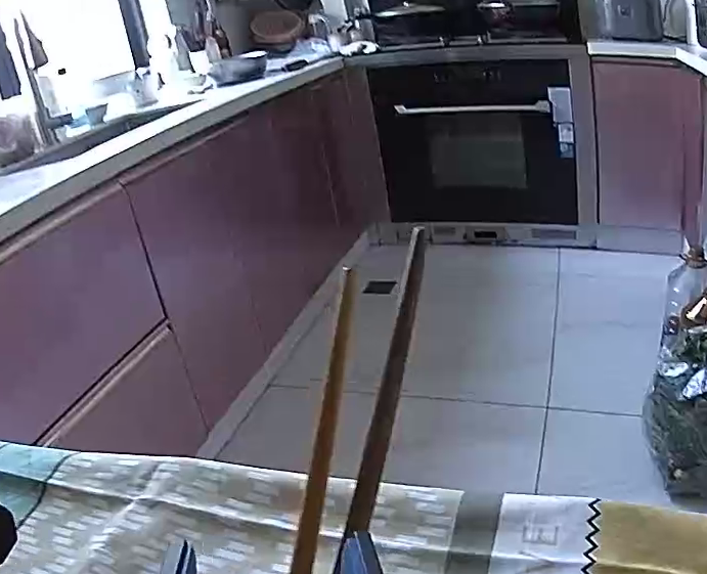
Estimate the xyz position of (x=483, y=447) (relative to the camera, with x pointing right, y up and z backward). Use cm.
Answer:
(31.3, -36.8, -143.1)

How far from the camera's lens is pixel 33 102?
1.48 meters

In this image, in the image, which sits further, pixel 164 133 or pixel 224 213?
pixel 224 213

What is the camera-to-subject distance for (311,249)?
81.85 inches

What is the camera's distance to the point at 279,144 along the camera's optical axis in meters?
1.87

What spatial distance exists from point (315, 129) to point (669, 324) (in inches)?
51.47

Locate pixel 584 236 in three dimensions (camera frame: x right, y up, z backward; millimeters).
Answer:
(892, 218, -2318)

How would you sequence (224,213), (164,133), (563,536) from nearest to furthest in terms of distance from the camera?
(563,536) → (164,133) → (224,213)

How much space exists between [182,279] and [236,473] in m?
1.05

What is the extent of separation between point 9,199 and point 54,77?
2.612ft

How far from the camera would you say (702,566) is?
0.841 feet

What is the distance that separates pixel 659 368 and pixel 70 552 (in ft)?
4.04

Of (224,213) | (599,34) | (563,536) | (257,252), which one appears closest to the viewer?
(563,536)

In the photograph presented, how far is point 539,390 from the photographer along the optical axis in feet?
5.26

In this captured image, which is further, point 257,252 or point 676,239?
point 676,239

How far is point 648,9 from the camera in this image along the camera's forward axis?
1976mm

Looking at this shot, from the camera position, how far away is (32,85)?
4.867 ft

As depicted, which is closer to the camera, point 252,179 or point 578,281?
point 252,179

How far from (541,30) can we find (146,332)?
5.952 feet

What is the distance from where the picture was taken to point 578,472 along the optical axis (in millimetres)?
1308

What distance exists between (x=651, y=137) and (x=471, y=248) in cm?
84.3

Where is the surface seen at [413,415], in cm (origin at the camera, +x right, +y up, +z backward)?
(15.7, -32.5, -158.2)

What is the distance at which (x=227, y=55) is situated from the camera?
2.43m
